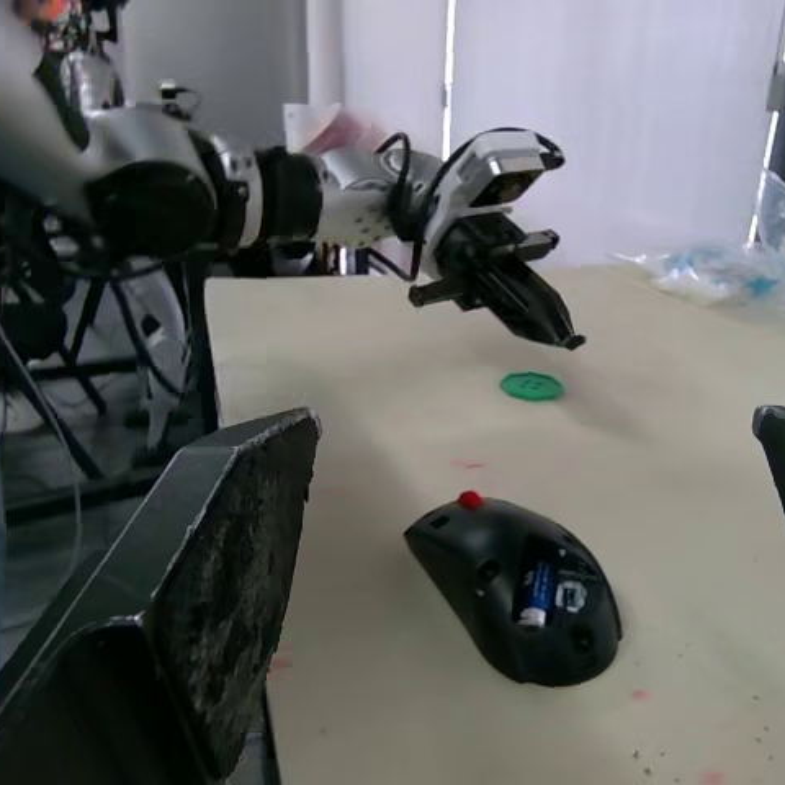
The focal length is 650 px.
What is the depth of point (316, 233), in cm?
44.0
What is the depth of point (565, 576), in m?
0.258
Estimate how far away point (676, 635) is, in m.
0.265
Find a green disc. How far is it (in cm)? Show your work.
Pixel: (532, 386)
Endpoints: (501, 386), (563, 386)
Size in pixels = 563 - 501 = 62 px
Actual size ~ 4.8 cm
Depth = focal length * actual size / size in pixels = 650 * 4.8 / 62 = 50.3 cm
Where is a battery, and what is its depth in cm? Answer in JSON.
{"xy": [527, 602], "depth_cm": 24.7}
